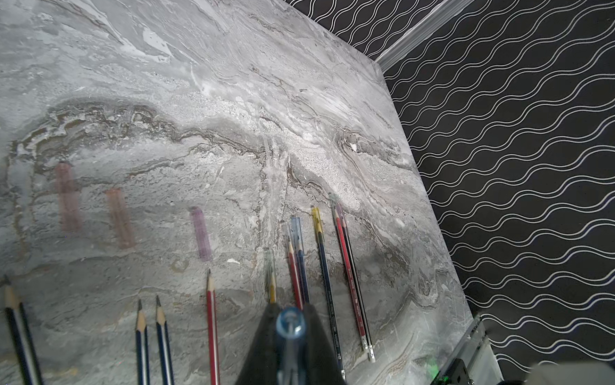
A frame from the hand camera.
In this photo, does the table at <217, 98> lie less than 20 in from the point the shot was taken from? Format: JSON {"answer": true}
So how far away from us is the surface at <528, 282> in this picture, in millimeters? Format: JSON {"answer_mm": 544}
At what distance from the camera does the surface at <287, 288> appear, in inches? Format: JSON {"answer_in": 10}
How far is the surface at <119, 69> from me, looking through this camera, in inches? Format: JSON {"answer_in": 8}
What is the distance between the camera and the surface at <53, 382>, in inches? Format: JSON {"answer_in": 5}
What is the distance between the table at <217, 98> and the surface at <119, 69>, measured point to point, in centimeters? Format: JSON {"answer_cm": 10}
